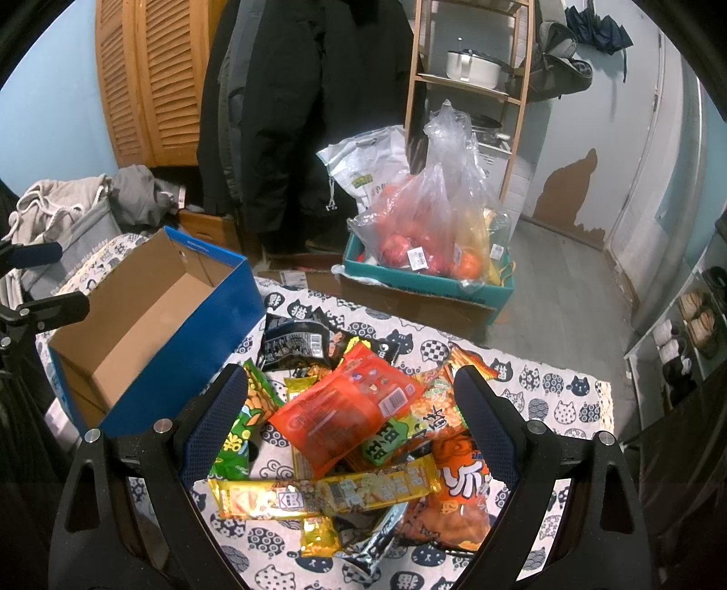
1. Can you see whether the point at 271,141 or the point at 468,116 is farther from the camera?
the point at 271,141
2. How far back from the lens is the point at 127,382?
around 322 mm
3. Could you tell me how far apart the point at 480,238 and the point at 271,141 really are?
around 468 mm
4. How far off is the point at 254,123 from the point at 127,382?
around 543 mm
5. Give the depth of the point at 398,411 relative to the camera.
around 277 mm
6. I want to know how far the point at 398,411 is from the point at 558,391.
around 262 mm
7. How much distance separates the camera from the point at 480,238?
around 490 mm
